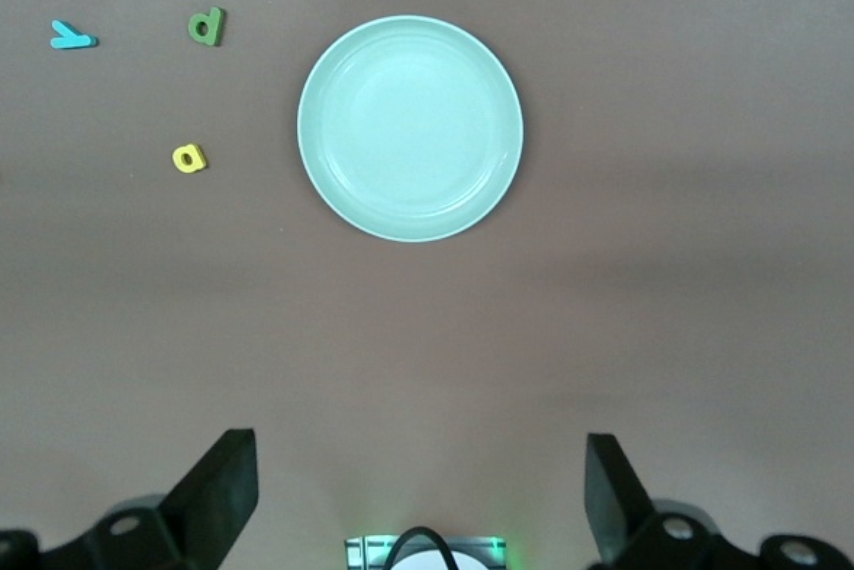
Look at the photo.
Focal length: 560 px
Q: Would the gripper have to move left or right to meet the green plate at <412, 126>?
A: left
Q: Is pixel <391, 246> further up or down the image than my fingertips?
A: up
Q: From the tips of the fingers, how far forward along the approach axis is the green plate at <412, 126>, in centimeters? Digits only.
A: 36.6
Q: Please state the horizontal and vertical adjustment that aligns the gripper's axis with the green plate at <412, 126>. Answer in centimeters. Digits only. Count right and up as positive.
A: -3.2, 12.3
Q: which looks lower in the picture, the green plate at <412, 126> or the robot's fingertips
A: the robot's fingertips
